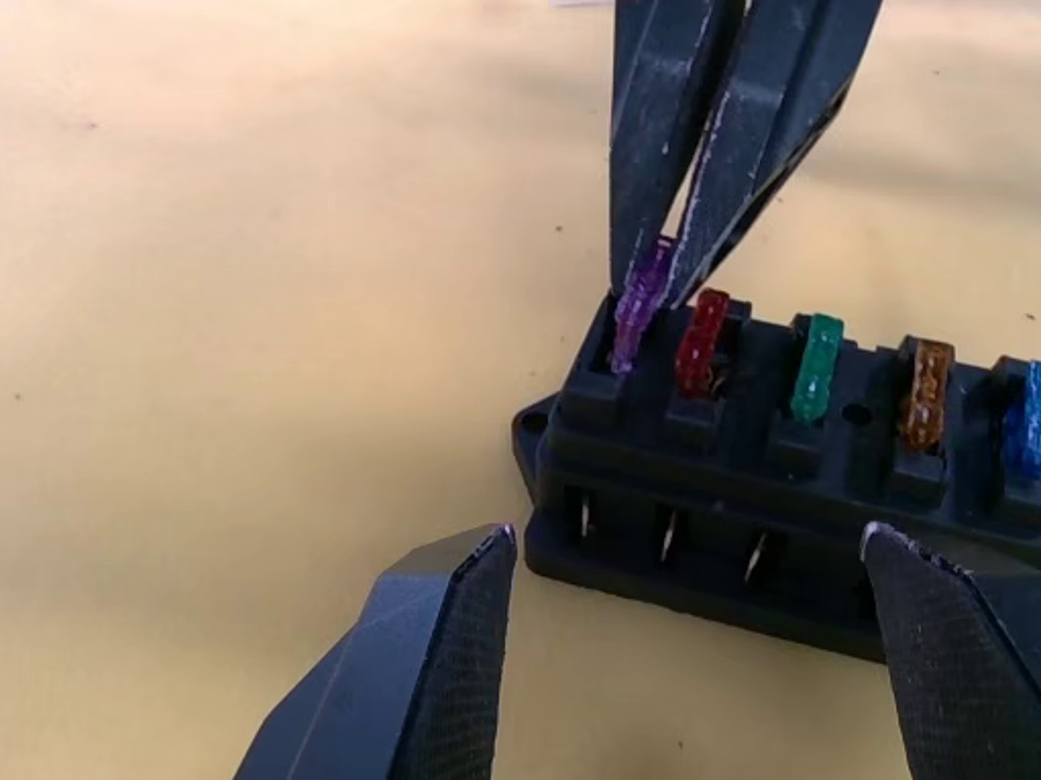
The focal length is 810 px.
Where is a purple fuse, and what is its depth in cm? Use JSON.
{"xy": [646, 284], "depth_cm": 11.5}
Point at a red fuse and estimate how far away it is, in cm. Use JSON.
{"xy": [697, 347], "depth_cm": 11.7}
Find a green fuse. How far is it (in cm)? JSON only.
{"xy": [809, 398], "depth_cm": 11.6}
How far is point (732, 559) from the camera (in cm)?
13.0
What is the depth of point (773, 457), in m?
0.116
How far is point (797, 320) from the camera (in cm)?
12.7
